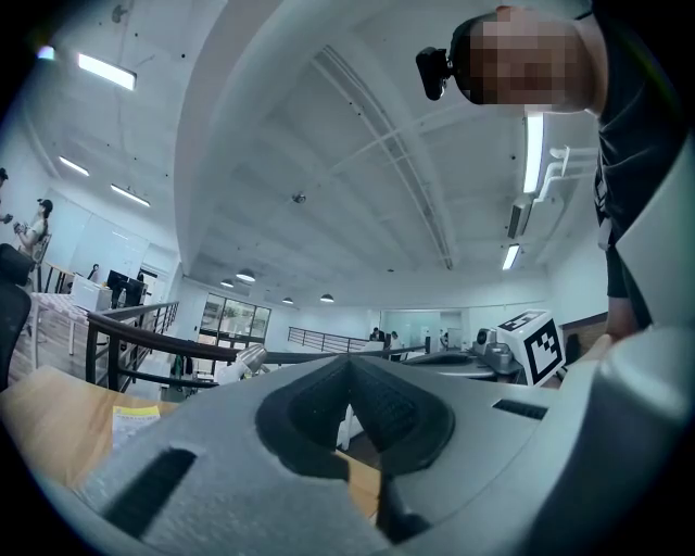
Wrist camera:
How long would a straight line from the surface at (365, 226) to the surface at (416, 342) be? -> I get 4774 mm.
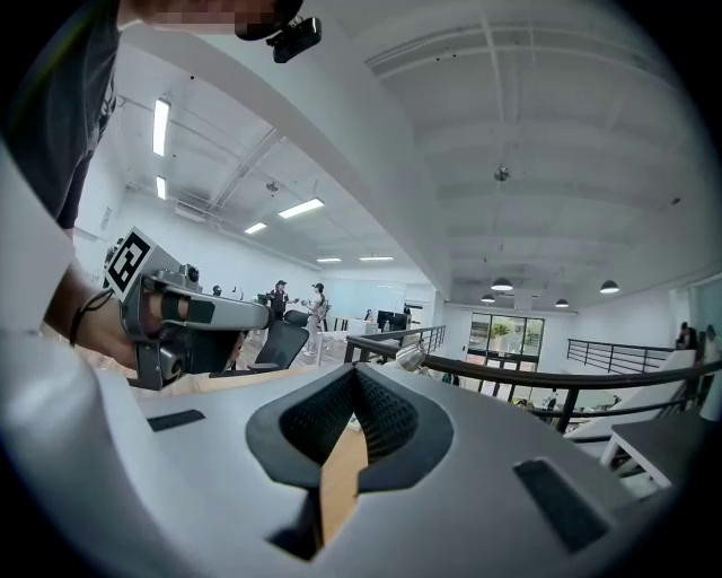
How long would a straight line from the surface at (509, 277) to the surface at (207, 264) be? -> I get 10643 mm.
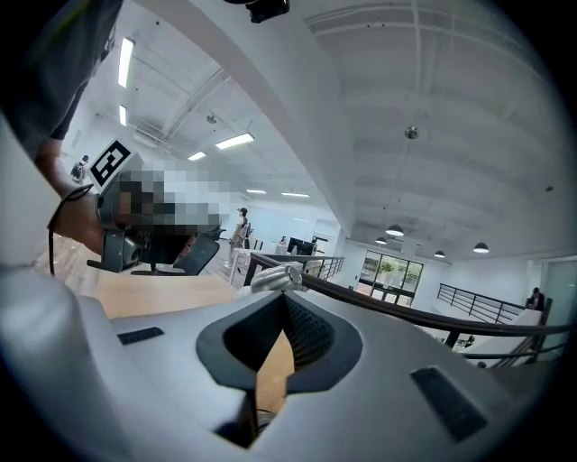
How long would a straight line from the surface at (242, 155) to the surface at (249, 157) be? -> I get 247 mm.
